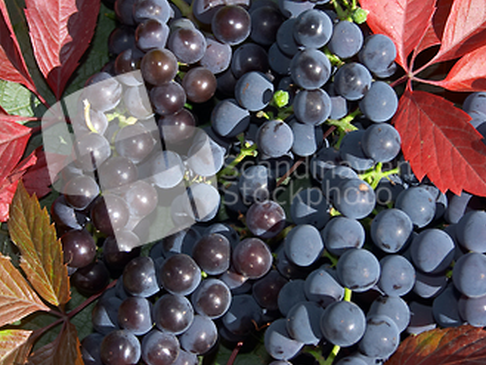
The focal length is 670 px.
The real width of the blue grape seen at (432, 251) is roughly 14 millimetres.
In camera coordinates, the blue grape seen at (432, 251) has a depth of 207 millimetres.
